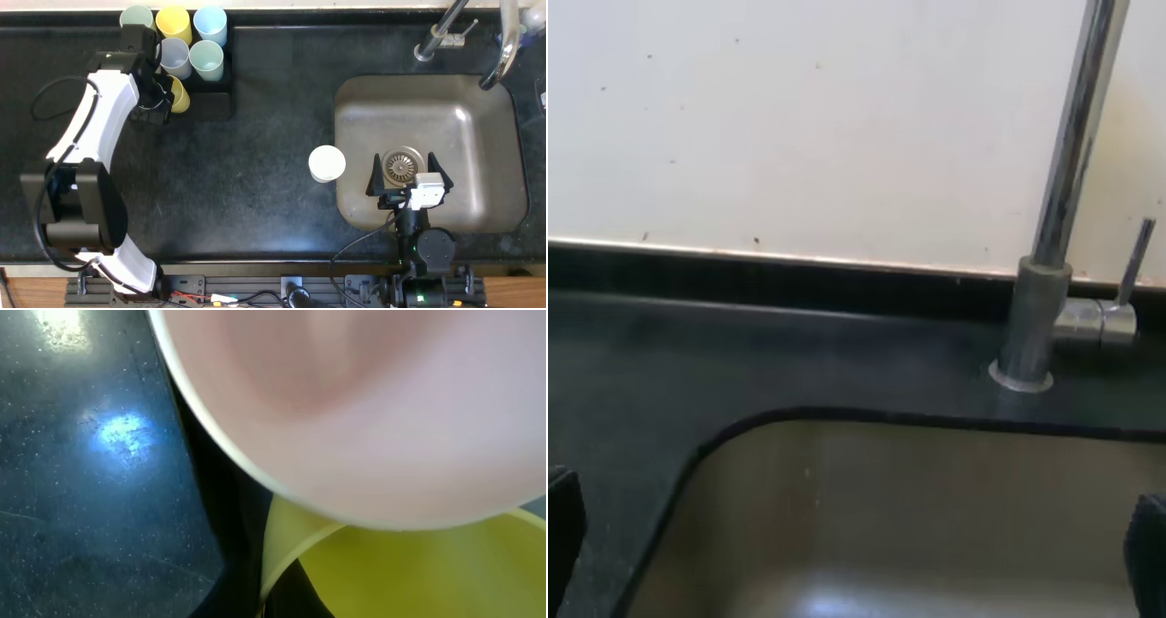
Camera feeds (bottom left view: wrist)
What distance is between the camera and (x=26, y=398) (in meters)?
0.121

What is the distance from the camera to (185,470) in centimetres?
14.6

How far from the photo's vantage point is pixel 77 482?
0.137m

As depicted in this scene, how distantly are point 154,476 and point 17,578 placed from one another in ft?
0.275

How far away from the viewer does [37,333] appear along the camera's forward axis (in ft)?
0.375

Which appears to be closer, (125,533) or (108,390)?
(108,390)

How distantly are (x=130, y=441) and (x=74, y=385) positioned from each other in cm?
3.0

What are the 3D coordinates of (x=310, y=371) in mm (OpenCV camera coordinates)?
(14, -35, 126)

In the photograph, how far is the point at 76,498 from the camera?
14.0cm

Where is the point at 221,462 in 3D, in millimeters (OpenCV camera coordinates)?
(-23, -1, 146)

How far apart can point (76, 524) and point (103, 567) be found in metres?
0.026

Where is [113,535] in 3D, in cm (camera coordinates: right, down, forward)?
(-7.5, 3.4, 15.3)

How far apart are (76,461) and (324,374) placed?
107mm

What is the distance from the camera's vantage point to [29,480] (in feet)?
0.435

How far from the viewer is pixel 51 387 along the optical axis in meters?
0.121

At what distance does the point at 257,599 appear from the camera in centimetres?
7.1

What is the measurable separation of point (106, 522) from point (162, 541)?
27 mm

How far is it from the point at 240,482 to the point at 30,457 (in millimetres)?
88

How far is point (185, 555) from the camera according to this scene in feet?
0.539

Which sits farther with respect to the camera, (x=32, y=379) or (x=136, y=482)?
(x=136, y=482)
